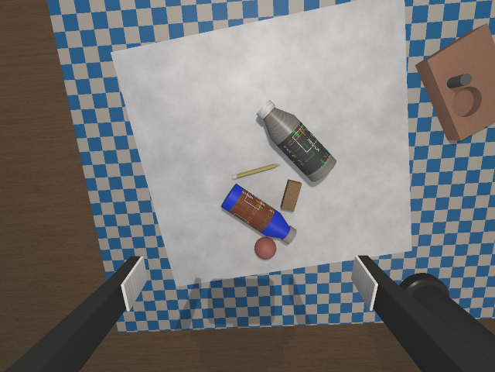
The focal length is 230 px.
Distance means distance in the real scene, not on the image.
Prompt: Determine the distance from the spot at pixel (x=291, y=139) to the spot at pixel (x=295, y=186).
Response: 0.090m

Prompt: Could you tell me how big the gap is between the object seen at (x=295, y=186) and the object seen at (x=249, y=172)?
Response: 0.030m

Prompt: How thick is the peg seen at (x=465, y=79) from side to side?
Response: 0.016m

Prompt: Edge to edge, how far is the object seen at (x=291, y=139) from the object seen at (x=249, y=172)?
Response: 0.022m

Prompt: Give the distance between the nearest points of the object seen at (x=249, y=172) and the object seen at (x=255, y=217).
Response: 0.009m

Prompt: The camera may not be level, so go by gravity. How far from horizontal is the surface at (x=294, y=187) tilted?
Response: 0°

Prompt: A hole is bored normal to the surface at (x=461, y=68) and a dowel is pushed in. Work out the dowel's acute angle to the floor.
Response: 90°

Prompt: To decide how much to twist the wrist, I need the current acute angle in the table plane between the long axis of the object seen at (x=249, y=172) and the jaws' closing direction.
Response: 16°

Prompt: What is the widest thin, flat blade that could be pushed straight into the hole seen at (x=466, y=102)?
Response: 0.045m

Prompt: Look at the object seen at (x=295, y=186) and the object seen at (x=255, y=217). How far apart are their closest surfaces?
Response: 0.007m

